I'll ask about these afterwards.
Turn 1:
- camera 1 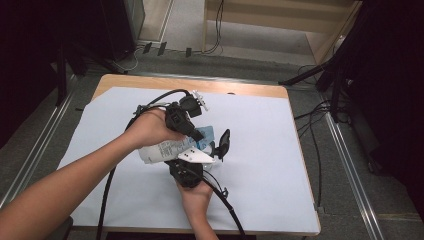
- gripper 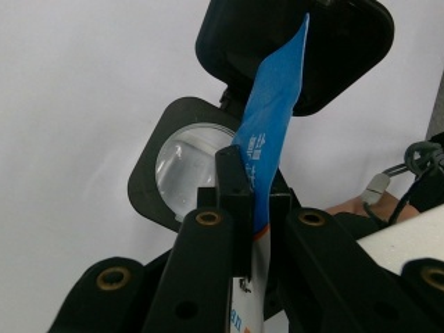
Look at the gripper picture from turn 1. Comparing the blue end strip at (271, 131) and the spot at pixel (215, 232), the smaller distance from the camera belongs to the spot at pixel (215, 232).
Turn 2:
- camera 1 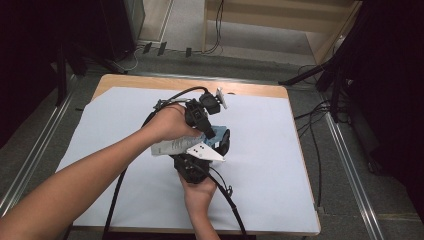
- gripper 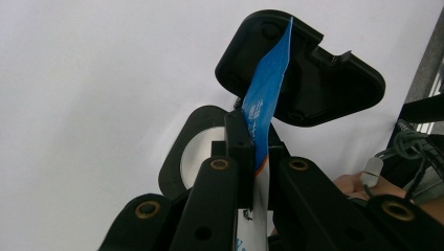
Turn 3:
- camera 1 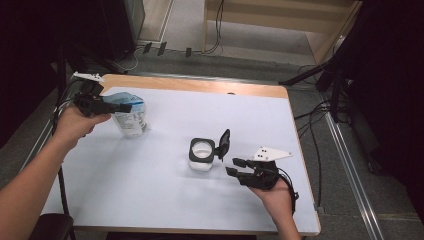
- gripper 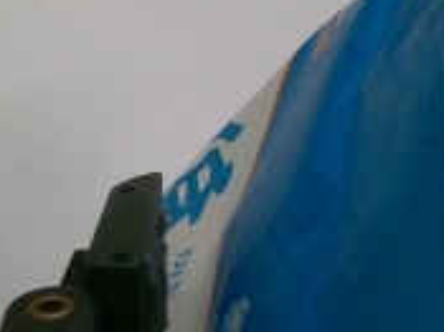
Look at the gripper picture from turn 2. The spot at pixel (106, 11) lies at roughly 224 millimeters from the camera.
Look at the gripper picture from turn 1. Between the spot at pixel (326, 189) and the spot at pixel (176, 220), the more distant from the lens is the spot at pixel (326, 189).
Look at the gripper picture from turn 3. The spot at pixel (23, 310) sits 71 millimeters from the camera.
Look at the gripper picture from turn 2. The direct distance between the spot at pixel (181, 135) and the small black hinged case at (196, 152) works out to 17 millimeters.
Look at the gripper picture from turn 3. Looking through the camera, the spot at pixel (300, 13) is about 377 millimeters away.
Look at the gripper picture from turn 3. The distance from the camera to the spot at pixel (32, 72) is 277 millimeters.
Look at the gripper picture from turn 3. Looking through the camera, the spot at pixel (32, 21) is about 295 millimeters away.
